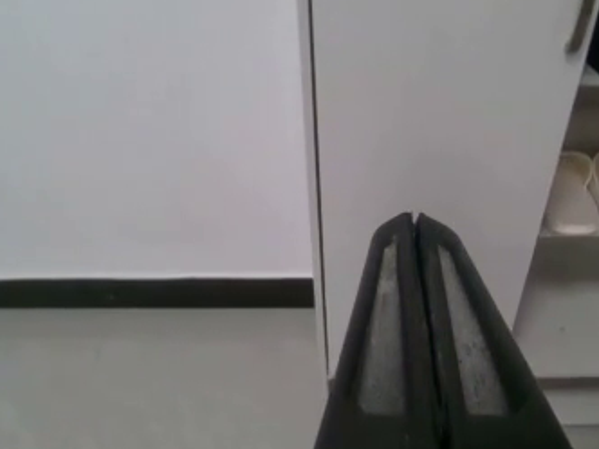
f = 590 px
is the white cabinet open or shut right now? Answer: The cabinet is open, with some of its shelves showing.
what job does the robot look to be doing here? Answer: It looks like it's opening or closing a white cabinet door.
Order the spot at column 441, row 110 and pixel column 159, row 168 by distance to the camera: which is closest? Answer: the spot at column 441, row 110
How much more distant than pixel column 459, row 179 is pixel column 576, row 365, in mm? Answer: 199 mm
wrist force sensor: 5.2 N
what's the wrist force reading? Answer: 5.2 N
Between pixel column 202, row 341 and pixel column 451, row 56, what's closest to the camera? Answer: pixel column 451, row 56
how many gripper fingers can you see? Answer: two
